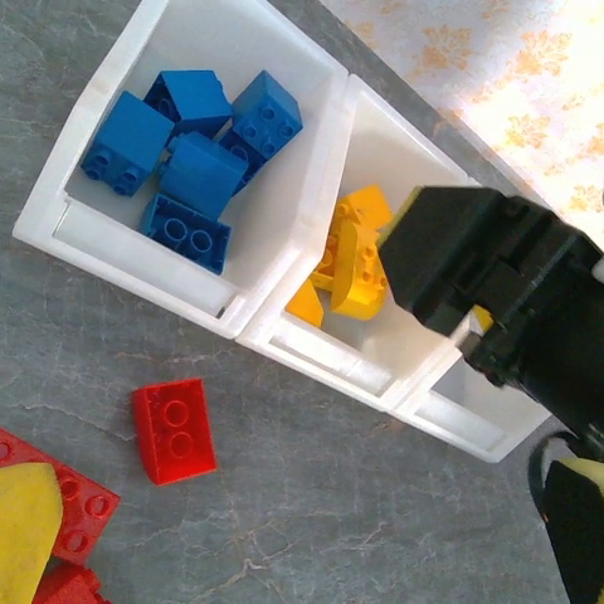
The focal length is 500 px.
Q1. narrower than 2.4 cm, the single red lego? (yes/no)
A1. No

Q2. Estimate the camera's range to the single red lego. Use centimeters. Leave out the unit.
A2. 24.7

